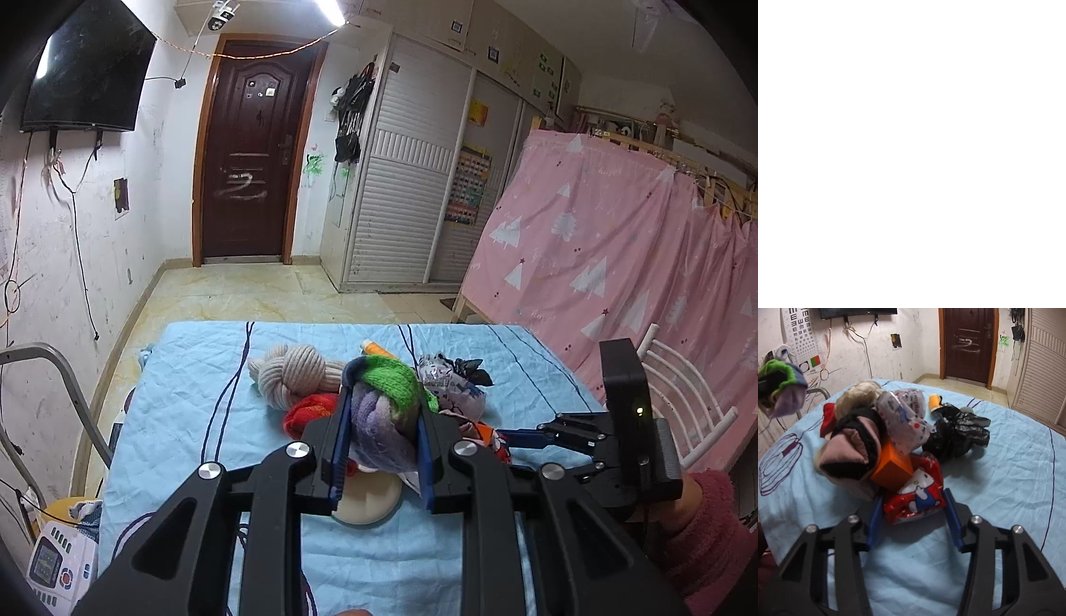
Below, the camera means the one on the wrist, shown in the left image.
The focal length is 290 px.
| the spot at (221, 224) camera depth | 209.5 cm |
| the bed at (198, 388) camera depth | 23.5 cm |
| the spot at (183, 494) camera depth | 5.0 cm |
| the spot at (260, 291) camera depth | 197.7 cm |
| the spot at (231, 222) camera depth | 212.6 cm |
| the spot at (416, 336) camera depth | 40.0 cm |
